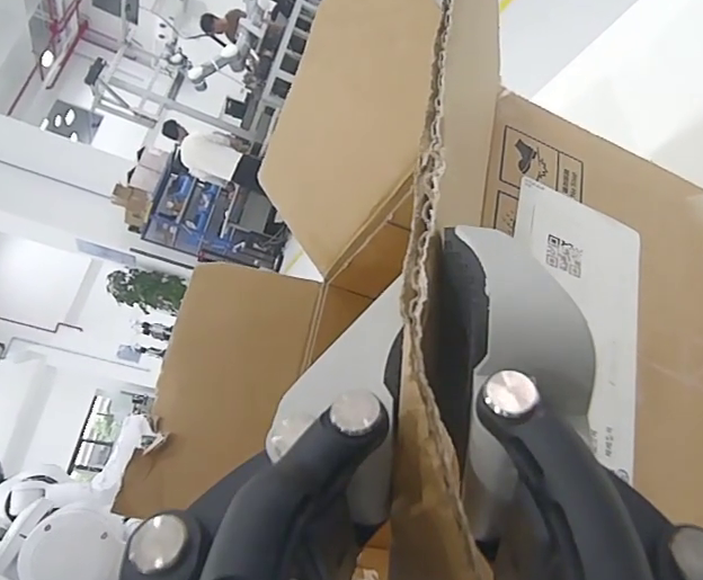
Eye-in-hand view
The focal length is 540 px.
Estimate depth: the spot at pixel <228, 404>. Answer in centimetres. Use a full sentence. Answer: Looking through the camera, the spot at pixel <228, 404> is about 47.5 centimetres away.
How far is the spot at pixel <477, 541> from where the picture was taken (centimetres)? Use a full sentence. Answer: The distance between the lens and the spot at pixel <477, 541> is 9.0 centimetres.
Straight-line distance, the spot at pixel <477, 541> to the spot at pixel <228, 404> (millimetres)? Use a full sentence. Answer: The spot at pixel <228, 404> lies at a distance from the spot at pixel <477, 541> of about 409 millimetres.
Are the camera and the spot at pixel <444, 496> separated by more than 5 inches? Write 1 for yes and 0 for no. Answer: 0
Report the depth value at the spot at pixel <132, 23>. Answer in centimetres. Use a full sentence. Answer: Seen from the camera, the spot at pixel <132, 23> lies at a depth of 599.7 centimetres.
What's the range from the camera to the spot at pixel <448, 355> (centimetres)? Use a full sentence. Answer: Looking through the camera, the spot at pixel <448, 355> is about 11.4 centimetres away.
